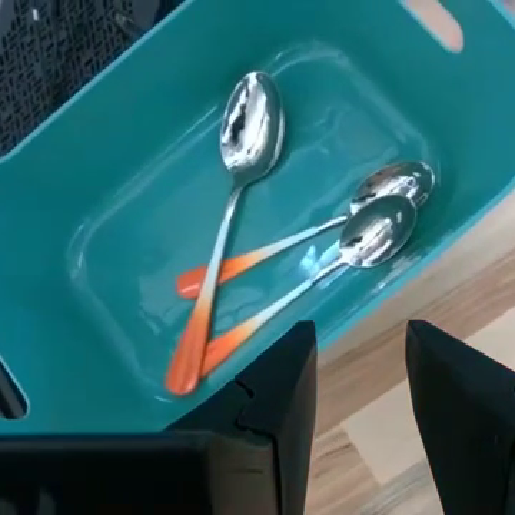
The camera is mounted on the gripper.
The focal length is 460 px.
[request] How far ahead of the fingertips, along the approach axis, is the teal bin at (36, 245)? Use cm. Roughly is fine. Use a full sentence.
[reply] The gripper's remaining advance to be level with the teal bin at (36, 245) is 17 centimeters.
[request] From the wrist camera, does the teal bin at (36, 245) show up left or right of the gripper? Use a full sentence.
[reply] Relative to my fingers, the teal bin at (36, 245) is on my left.
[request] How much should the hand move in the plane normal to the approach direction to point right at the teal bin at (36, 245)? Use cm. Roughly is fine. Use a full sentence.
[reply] To center the teal bin at (36, 245) on the tool axis, the gripper moves 18 centimeters left and 3 centimeters down.
